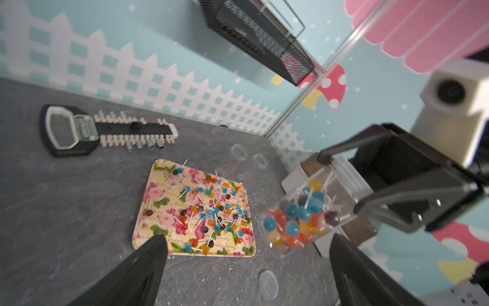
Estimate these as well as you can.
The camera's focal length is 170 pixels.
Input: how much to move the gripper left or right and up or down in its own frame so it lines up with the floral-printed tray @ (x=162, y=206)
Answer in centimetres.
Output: left by 19.3 / down by 19.8
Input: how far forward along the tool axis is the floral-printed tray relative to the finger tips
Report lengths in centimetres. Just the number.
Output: 22.9
